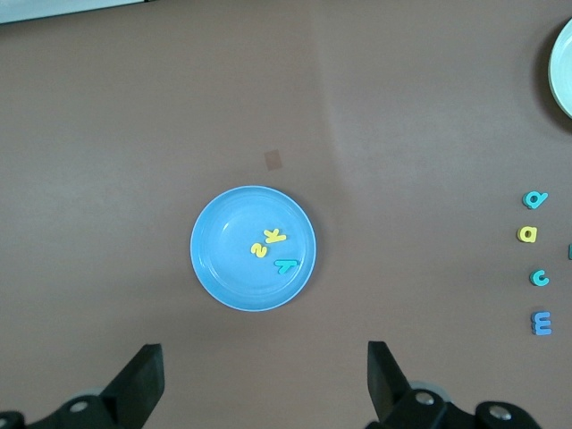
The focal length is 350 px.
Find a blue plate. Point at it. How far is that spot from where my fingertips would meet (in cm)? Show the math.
Where the fingertips would meet: at (267, 349), depth ≈ 16.4 cm
Blue plate: at (248, 277), depth ≈ 56.2 cm
Ahead = object depth − fingertip depth = 56.2 − 16.4 = 39.8 cm
Right of the fingertips ≈ -5.4 cm
Down from the fingertips ≈ 3.4 cm
Straight-line distance = √(ahead² + right² + down²) = √(39.8² + (-5.4)² + 3.4²) = 40.3 cm
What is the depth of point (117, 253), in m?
0.578
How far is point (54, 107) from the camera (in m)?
0.572
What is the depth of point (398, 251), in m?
0.554
